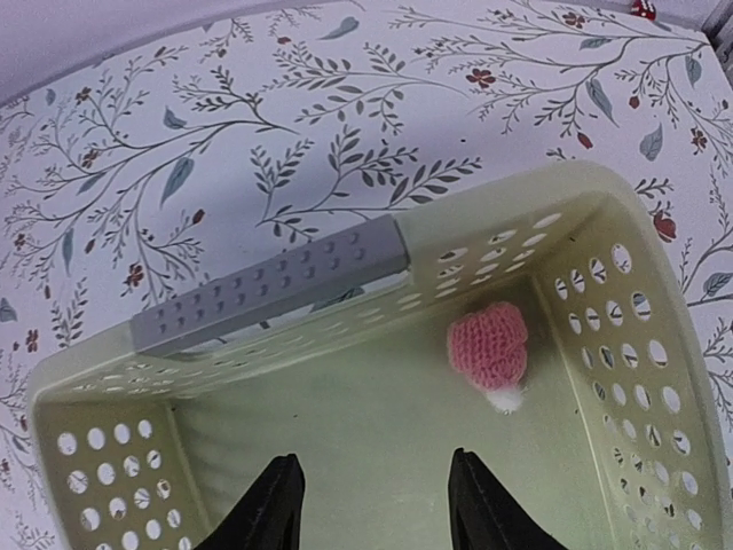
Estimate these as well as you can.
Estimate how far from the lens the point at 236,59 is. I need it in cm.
21.7 centimetres from the camera.
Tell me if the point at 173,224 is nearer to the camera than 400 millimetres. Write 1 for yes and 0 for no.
1
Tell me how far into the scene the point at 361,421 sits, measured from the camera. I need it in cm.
16.0 centimetres.
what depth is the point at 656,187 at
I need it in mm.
167 millimetres from the camera.
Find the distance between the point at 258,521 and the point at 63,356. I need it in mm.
It's about 88 millimetres.
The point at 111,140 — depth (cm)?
The depth is 21.8 centimetres.
